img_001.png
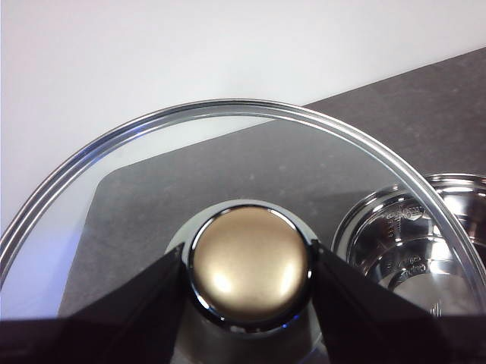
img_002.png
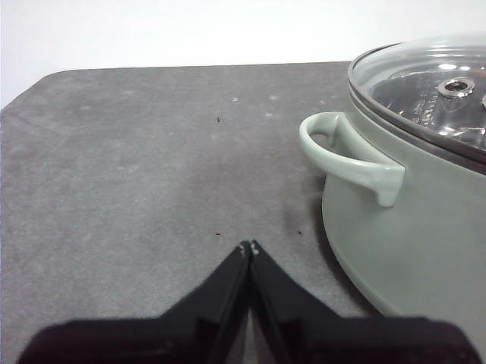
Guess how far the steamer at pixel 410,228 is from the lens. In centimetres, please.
Looks like 18.0 cm.

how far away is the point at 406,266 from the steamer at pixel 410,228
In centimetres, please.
Straight line: 2.3 cm.

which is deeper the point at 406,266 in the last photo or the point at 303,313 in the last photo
My answer is the point at 406,266 in the last photo.

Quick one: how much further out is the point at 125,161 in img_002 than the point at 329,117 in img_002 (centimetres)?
Around 19.4 cm, I think.

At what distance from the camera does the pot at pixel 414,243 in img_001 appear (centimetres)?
Close to 41.0 cm.

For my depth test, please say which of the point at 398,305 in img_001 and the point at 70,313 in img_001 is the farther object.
The point at 70,313 in img_001 is more distant.

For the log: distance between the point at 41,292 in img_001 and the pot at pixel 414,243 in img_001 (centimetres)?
I'd say 70.0 cm.

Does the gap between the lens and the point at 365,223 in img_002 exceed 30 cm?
No

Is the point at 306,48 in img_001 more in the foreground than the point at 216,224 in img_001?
No

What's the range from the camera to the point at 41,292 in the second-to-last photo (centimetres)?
70.4 cm or so.

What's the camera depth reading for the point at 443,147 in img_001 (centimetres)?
The depth is 63.0 cm.

